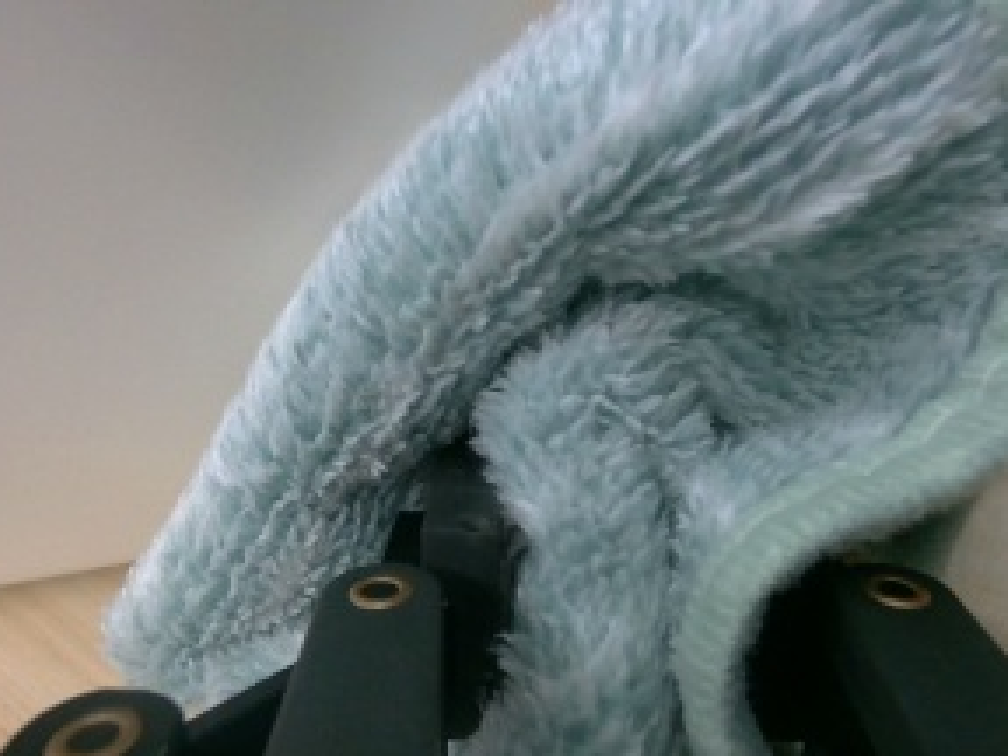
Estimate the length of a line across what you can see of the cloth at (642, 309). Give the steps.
Real size ≈ 5.9 cm
Edge pixels: (399, 159), (953, 502)
Apparent size = √((953 - 399)² + (502 - 159)²) = 652 px
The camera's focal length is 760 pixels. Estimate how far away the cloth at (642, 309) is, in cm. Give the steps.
Depth = focal length × real size / apparent size = 760 × 5.9 / 652 = 6.9 cm
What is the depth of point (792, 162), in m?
0.06
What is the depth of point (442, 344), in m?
0.07
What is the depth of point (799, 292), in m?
0.07
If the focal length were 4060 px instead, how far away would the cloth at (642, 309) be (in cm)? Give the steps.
Depth = focal length × real size / apparent size = 4060 × 5.9 / 652 = 36.7 cm
